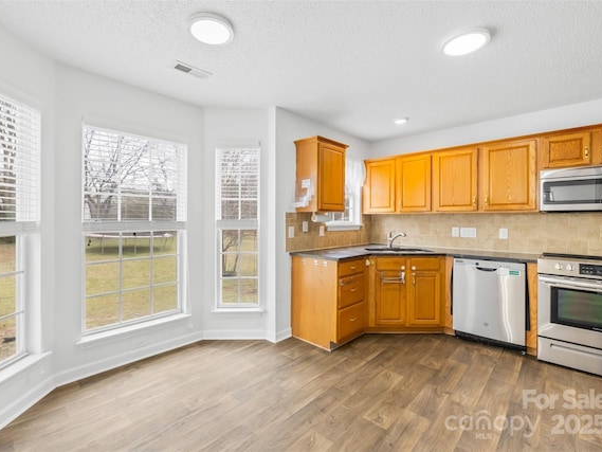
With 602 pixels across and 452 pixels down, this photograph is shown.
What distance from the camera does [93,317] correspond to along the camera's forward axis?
256cm

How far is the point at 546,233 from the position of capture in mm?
3351

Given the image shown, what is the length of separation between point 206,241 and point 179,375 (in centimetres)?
133

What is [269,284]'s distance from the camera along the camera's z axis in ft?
10.8

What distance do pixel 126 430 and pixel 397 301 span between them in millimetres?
2836

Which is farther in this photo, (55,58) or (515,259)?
(515,259)

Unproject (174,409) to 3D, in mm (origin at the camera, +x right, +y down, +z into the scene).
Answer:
(-902, 1297, 2027)

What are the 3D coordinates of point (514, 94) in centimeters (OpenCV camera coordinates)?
(212, -130, 295)

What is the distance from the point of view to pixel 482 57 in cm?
226

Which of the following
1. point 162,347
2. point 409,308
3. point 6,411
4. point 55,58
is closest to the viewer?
point 6,411

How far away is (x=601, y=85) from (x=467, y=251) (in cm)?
198

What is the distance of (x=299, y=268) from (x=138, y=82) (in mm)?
2443

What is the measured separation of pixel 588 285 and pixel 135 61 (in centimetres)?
428

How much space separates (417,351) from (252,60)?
313 cm

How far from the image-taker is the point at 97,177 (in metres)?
2.53

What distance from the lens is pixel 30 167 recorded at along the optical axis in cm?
209

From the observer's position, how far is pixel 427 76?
2553 mm

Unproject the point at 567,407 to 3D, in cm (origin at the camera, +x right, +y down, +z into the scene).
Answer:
(191, 130, 214)

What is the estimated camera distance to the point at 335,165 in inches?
137

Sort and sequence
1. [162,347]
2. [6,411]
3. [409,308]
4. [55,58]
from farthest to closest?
[409,308], [162,347], [55,58], [6,411]

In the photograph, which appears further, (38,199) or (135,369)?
(135,369)

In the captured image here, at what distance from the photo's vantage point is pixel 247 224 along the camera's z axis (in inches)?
129

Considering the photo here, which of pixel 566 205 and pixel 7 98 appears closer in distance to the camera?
pixel 7 98
